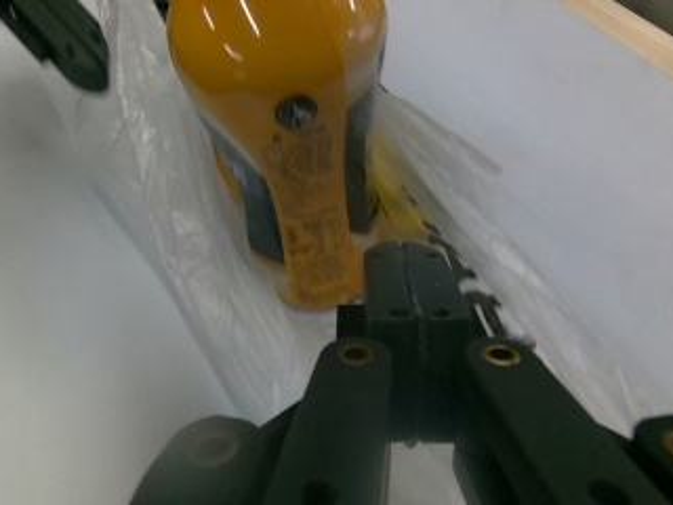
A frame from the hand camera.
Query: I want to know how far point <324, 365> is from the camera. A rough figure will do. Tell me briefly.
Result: Somewhere near 7 cm.
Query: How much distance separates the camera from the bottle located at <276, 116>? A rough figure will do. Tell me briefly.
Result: It's roughly 12 cm from the lens.
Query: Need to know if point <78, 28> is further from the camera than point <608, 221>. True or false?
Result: false
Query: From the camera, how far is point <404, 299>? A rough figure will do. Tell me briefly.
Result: Somewhere near 9 cm.
